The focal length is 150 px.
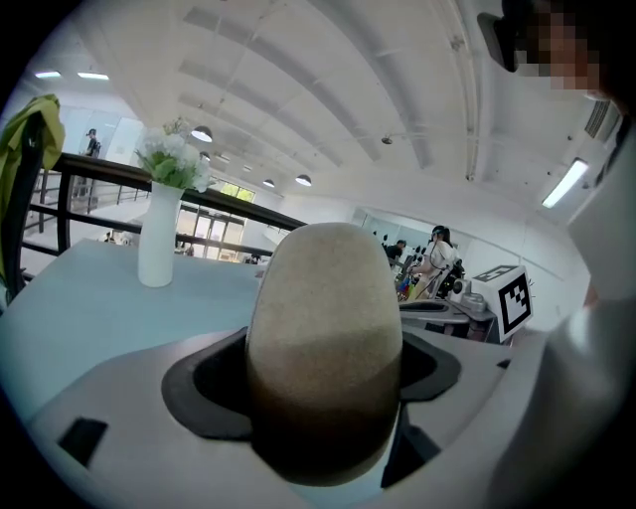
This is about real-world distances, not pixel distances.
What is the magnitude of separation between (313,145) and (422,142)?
124.17 inches

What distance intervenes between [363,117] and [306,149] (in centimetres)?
238.4

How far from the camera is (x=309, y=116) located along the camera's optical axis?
306.0 cm

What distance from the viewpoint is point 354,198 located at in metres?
4.522

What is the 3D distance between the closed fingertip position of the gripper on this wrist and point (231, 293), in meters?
0.391

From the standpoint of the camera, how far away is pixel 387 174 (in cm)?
387.6

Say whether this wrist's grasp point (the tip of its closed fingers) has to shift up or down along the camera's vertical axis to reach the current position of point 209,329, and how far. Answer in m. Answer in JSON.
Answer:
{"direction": "down", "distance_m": 0.099}

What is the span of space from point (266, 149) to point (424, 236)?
6.413 metres

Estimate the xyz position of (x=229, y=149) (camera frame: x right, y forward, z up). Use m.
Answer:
(-3.558, 4.745, 4.179)

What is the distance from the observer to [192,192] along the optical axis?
0.479 metres

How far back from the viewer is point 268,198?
22.126ft

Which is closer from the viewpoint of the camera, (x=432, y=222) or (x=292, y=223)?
(x=292, y=223)

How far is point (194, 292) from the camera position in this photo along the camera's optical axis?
0.318 m

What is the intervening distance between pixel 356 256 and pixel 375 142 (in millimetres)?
4505

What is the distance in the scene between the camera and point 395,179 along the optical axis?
3.697 metres

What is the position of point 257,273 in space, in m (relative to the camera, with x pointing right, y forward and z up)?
(-0.193, 0.459, -0.063)

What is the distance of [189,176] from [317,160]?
5.731 m

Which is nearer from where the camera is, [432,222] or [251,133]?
[432,222]

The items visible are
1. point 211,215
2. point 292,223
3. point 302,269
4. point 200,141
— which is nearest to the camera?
point 302,269

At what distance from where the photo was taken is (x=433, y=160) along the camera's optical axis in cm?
274.9

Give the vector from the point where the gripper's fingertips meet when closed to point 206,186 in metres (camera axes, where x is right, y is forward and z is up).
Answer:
(-0.266, 0.171, 0.210)

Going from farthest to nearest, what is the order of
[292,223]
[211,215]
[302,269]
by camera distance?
[211,215] → [292,223] → [302,269]

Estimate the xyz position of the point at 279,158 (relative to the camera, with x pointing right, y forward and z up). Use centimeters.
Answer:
(-154.6, 531.6, 383.5)

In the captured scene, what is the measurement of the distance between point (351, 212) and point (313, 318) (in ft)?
17.110

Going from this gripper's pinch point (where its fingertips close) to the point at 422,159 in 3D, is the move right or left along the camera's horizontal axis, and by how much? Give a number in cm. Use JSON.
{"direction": "right", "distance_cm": 256.3}

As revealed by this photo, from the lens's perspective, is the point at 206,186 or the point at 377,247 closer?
the point at 377,247

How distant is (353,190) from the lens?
458.0 centimetres
